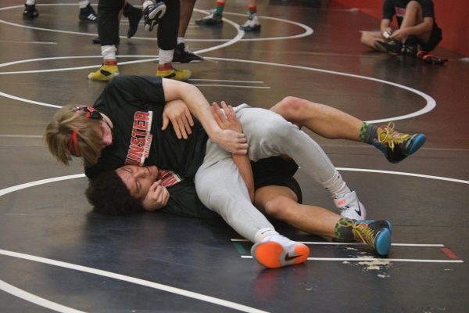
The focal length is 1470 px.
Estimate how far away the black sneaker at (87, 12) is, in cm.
1731.3
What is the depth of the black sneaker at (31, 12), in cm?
1735.4
